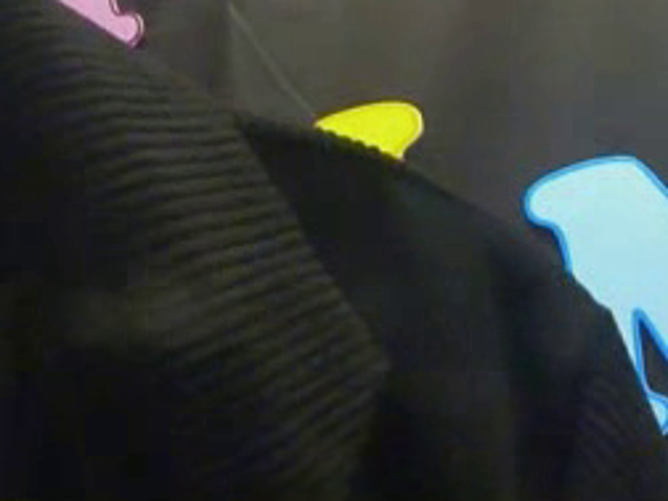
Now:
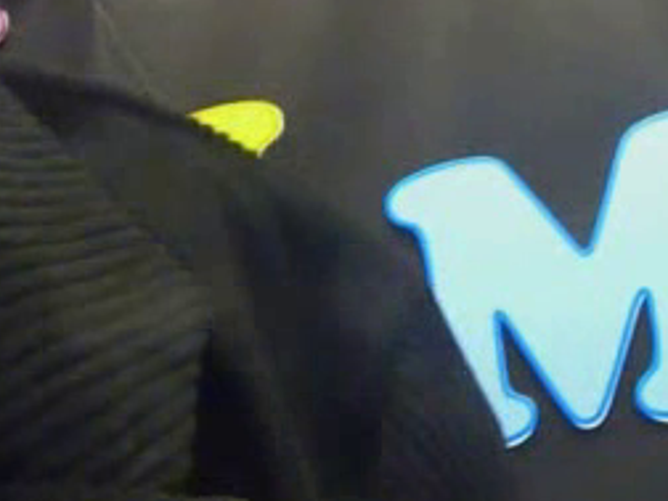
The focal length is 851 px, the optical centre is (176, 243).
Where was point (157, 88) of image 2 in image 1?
[303, 94]
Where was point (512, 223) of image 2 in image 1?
[651, 222]
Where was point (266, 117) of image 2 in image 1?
[404, 119]
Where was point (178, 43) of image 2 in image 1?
[315, 46]
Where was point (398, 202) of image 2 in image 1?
[537, 202]
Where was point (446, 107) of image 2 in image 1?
[582, 106]
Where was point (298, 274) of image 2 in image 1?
[505, 306]
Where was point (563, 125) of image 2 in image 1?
out of view
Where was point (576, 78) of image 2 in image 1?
out of view
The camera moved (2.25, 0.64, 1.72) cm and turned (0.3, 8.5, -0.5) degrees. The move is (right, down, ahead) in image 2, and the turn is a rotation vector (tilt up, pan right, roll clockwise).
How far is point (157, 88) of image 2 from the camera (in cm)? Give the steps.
In image 1: (303, 94)
Lens distortion: too large to triangulate
Depth by eye ≈ 87.2 cm
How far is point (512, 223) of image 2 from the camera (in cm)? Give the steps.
In image 1: (651, 222)
Lens distortion: too large to triangulate
Depth by eye ≈ 71.3 cm
